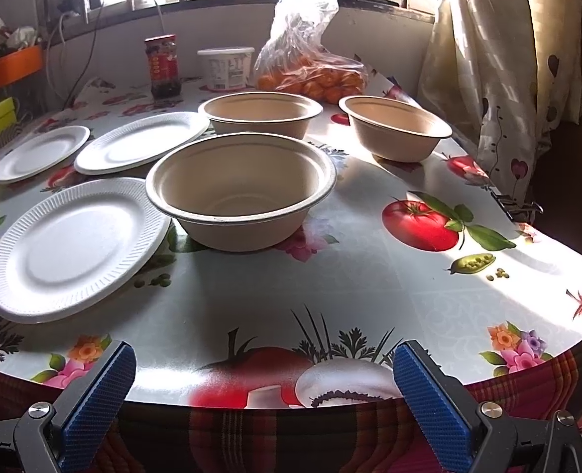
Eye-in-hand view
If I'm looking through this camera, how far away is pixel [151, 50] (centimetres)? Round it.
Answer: 49 cm
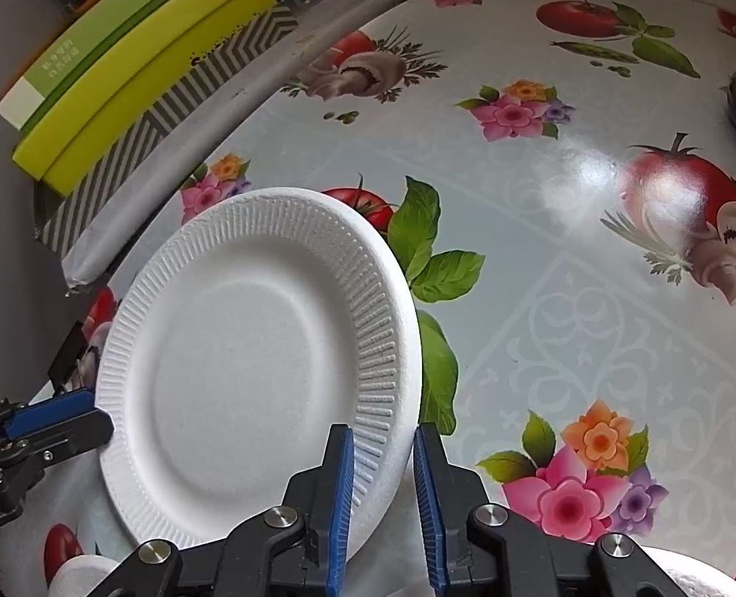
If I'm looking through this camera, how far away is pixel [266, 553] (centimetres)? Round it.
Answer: 6 cm
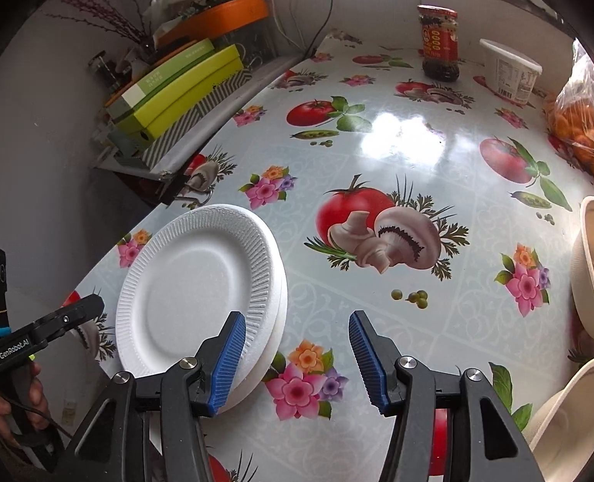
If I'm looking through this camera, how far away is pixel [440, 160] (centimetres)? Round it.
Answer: 19 cm
